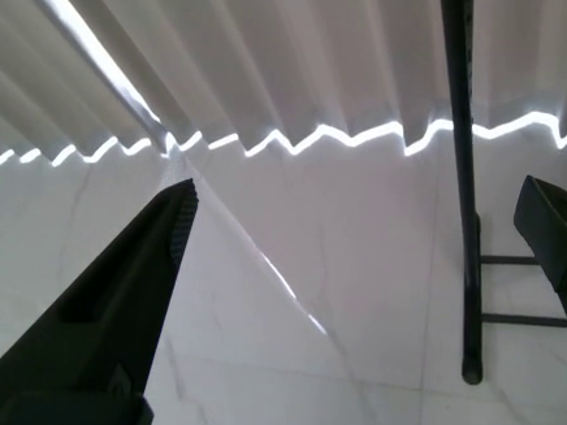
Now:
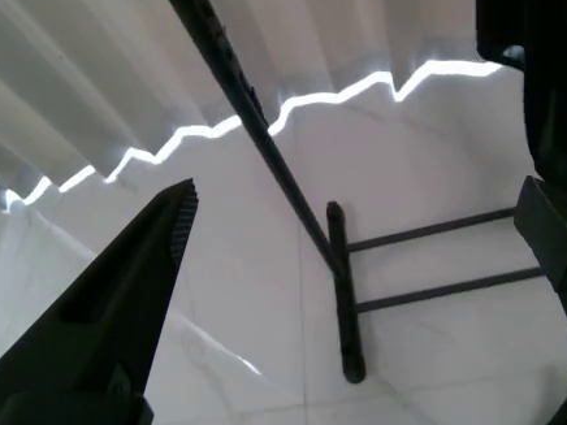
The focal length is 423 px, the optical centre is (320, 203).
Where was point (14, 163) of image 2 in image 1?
[179, 113]
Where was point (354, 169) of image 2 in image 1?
[496, 187]
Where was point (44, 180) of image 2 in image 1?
[198, 133]
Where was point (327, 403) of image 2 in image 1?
[440, 399]
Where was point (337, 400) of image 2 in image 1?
[452, 395]
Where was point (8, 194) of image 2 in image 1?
[168, 137]
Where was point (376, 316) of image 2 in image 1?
[499, 329]
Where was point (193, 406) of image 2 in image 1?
[316, 367]
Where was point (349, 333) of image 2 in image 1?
[474, 338]
